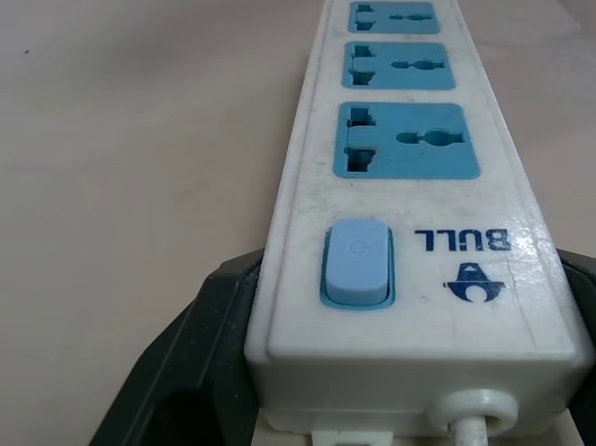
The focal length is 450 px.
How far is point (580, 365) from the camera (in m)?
0.07
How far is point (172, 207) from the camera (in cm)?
13.9
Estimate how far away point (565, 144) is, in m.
0.17
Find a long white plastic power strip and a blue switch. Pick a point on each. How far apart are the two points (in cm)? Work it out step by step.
Long white plastic power strip: pixel (475, 339), depth: about 7.1 cm
Blue switch: pixel (357, 267), depth: about 7.6 cm
Difference in the image plane: about 2.2 cm
Depth difference = 7.6 - 7.1 = 0.5 cm
Straight-line distance = sqrt(difference in the image plane^2 + depth difference^2) = sqrt(2.2^2 + 0.5^2) = 2.3 cm
